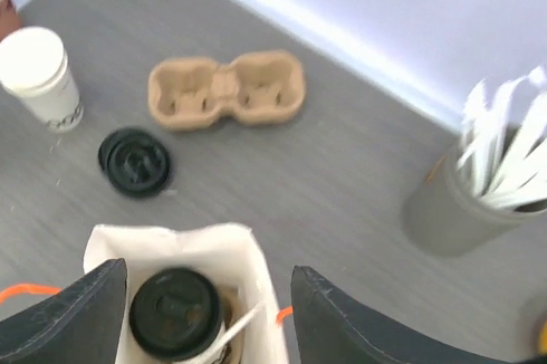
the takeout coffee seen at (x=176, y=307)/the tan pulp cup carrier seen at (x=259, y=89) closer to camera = the takeout coffee
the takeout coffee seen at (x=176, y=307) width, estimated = 8.4 cm
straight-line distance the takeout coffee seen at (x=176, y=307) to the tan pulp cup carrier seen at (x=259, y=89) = 38.0 cm
